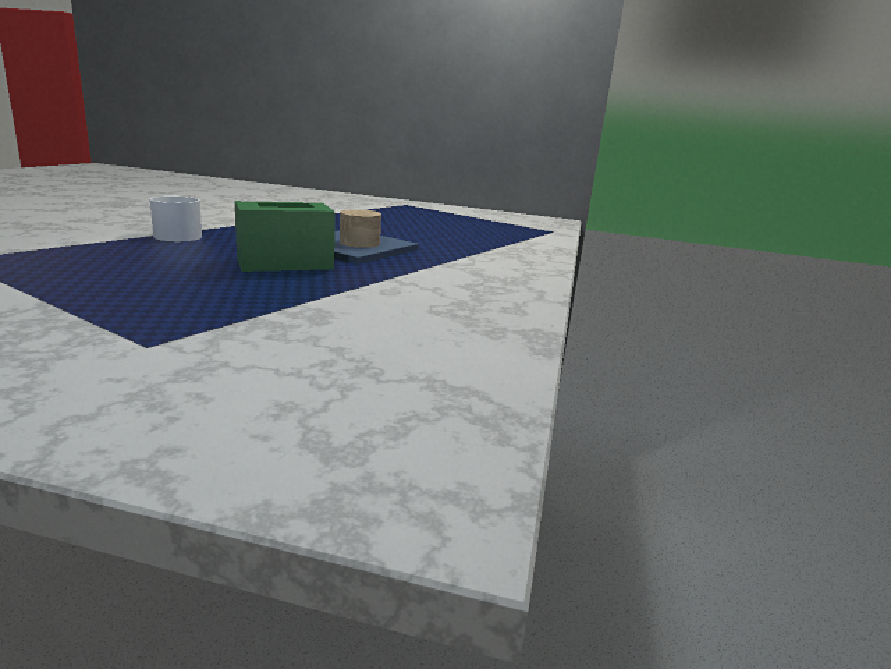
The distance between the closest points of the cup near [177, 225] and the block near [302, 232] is 10 centimetres.
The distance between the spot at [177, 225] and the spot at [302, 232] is 18 centimetres.
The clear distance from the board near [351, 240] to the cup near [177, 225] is 10 centimetres.
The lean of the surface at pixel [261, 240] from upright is 0°.
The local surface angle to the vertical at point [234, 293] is 90°.
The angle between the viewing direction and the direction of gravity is 70°.
